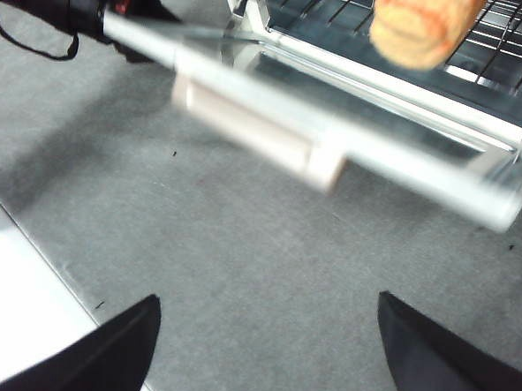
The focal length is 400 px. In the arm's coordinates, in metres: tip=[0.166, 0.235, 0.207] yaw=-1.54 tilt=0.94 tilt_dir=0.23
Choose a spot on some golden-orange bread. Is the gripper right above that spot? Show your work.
Golden-orange bread: pixel (415, 33)
Where the gripper would land: (337, 387)
Offset right in the picture ≈ 0.078 m
Offset up in the picture ≈ 0.188 m
Picture right, in the arm's axes = (cos(yaw), sin(yaw)) = (cos(-1.54), sin(-1.54)) = (0.031, -1.000)
Picture up, in the arm's axes = (-sin(yaw), cos(yaw)) = (1.000, 0.031)
Move = offset right * picture right + offset up * picture up = 0.078 * (0.031, -1.000) + 0.188 * (1.000, 0.031) = (0.190, -0.072) m
Goal = tip + move = (0.166, 0.235) + (0.190, -0.072) = (0.356, 0.163) m
Length of the move = sqrt(0.190^2 + (-0.072)^2) = 0.203 m
Lined up (within 0.02 m)? 0.203 >= 0.02, so no
